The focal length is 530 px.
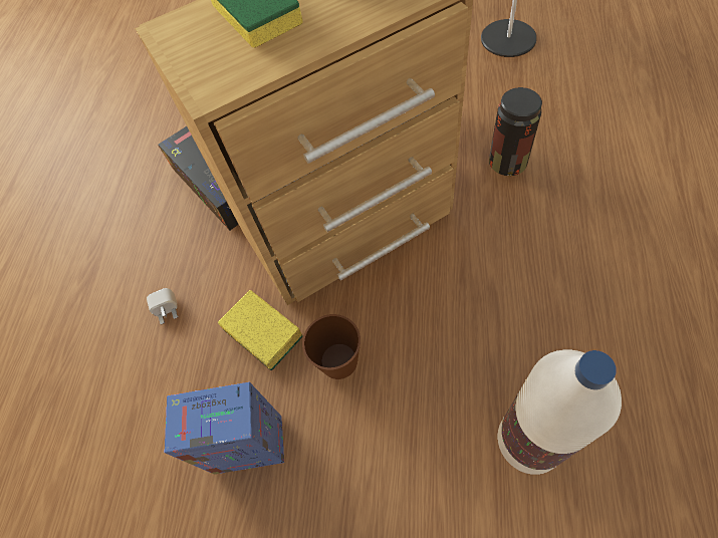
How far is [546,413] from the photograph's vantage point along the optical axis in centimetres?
50.3

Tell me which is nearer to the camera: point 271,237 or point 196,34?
point 196,34

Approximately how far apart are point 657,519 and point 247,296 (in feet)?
2.077

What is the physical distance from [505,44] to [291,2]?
2.299 feet

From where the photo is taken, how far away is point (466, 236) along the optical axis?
885mm

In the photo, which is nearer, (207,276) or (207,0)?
(207,0)

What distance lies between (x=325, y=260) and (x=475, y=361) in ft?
0.874

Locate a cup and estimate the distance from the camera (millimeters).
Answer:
(332,345), 811 millimeters

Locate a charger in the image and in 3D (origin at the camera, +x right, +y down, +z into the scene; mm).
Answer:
[163, 304], at (-307, 56, 842)

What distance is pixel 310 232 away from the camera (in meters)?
0.715

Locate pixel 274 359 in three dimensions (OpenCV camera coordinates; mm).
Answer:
(-124, 134, 790)

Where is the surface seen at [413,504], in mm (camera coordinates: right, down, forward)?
(71, 307, 700)

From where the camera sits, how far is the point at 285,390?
0.789 m

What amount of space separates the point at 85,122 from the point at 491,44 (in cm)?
85.4

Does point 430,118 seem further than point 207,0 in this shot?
Yes

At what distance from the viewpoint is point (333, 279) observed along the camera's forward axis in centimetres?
84.9

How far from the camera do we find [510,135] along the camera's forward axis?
0.842 metres

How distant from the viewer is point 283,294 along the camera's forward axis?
82.3 centimetres

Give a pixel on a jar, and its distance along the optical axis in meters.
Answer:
(515, 130), 0.831 meters

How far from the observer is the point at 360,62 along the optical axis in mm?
535

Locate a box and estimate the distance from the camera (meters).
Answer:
[224, 429], 0.601 meters
